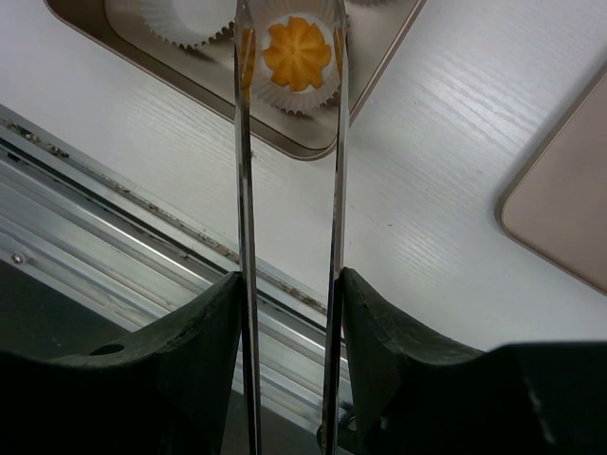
Operator: Between the paper cup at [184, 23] and the image centre, which has the larger pixel x-coordinate, the centre or the object?
Robot: the centre
Operator: If the photo were mistakenly rotated 180 degrees and then flipped top-to-bottom, which side of centre would the paper cup be on, right or left?
Robot: right
